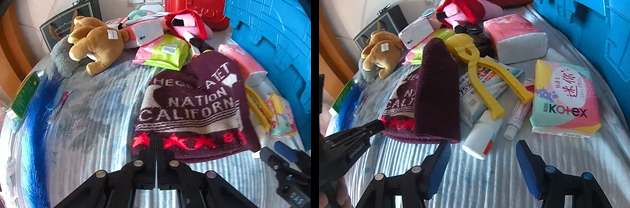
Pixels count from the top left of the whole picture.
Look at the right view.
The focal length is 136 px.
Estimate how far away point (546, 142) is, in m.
0.133
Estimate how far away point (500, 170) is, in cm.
12.9
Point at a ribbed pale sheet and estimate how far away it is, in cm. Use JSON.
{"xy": [486, 187], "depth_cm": 12.1}
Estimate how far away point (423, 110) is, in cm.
12.4
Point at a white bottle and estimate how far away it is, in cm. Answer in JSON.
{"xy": [482, 139], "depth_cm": 13.1}
